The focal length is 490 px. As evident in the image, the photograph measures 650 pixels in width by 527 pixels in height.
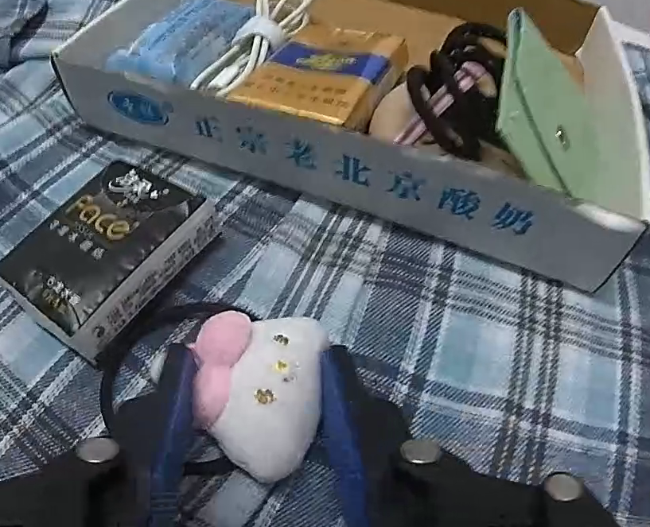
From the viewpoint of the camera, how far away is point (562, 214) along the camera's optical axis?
0.138 m

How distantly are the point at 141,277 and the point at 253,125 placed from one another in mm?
64

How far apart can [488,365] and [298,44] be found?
165 millimetres

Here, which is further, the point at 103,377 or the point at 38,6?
the point at 38,6

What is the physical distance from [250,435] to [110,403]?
0.049 m

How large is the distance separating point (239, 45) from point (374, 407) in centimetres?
18.4

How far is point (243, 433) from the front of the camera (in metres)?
0.109

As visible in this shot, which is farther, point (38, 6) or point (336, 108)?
point (38, 6)

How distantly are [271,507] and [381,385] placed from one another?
4.7 cm

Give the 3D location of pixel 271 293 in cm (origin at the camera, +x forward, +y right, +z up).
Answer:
(15.1, -1.6, -0.9)

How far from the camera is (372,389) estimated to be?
13.9 cm

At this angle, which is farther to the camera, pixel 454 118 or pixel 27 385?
pixel 454 118

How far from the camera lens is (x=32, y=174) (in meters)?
0.188

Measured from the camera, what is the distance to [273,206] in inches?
7.11

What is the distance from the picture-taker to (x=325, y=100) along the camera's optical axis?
0.181 m

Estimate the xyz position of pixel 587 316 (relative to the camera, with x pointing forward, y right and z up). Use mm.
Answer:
(156, 94, -20)

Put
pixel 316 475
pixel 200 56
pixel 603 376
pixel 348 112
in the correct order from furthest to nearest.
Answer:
1. pixel 200 56
2. pixel 348 112
3. pixel 603 376
4. pixel 316 475

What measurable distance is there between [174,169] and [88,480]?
0.148 m

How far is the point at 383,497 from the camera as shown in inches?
2.98

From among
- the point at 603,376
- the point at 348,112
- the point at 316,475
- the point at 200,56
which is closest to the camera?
the point at 316,475

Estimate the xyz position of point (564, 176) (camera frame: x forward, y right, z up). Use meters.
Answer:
(0.158, 0.086, 0.029)

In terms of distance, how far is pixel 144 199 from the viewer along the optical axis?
0.151 meters

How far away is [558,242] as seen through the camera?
14.8 cm
